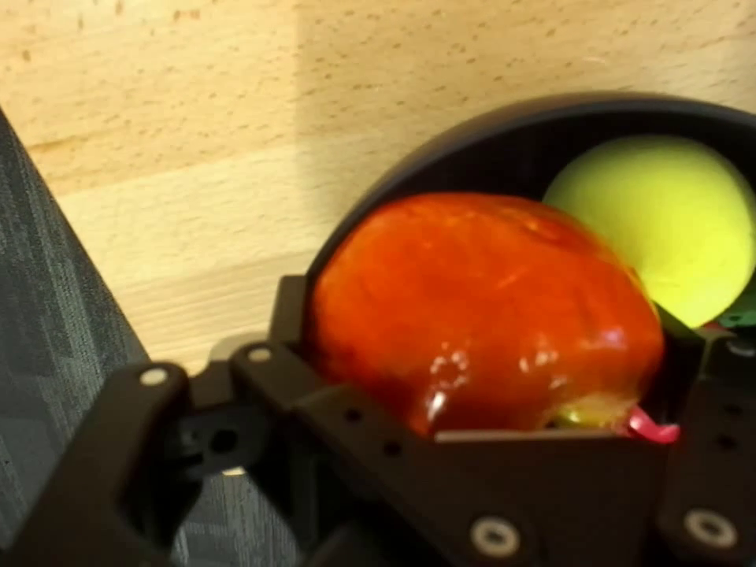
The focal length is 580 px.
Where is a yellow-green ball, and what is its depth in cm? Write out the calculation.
Pixel: (657, 213)
Edges: (597, 146), (747, 282)
Apparent span = sqrt((747 - 597)^2 + (282 - 146)^2) = 202 px
Real span ≈ 5.1 cm
Depth = focal length * real span / apparent span = 580 * 5.1 / 202 = 14.6 cm
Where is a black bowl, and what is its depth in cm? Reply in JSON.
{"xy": [617, 101], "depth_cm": 12.8}
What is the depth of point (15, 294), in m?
1.348
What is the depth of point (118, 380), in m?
0.108
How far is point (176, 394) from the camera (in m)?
0.104
